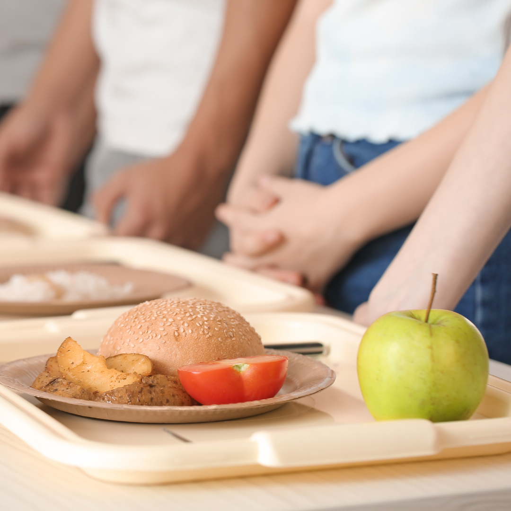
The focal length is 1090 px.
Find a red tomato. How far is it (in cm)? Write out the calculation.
Pixel: (234, 379)
Opposite edges: (182, 384), (286, 374)
Size in the image = √((286 − 182)² + (384 − 374)²) = 104 px
Physical size ≈ 6.2 cm
Depth = focal length × physical size ÷ size in the image = 1090 × 6.2 ÷ 104 = 65.0 cm
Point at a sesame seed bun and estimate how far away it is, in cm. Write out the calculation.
Pixel: (181, 333)
Opposite edges: (106, 333), (258, 334)
Size in the image = √((258 − 106)² + (334 − 333)²) = 152 px
Physical size ≈ 9.7 cm
Depth = focal length × physical size ÷ size in the image = 1090 × 9.7 ÷ 152 = 69.6 cm
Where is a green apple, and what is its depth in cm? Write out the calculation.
Pixel: (422, 366)
Opposite edges: (357, 365), (487, 367)
Size in the image = √((487 − 357)² + (367 − 365)²) = 130 px
Physical size ≈ 7.5 cm
Depth = focal length × physical size ÷ size in the image = 1090 × 7.5 ÷ 130 = 62.9 cm
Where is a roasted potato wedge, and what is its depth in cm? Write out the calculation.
Pixel: (90, 369)
Opposite edges: (57, 353), (138, 382)
Size in the image = √((138 − 57)² + (382 − 353)²) = 86 px
Physical size ≈ 5.2 cm
Depth = focal length × physical size ÷ size in the image = 1090 × 5.2 ÷ 86 = 65.9 cm
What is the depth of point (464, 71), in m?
1.03
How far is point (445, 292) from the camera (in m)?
0.80
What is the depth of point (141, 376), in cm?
64.7
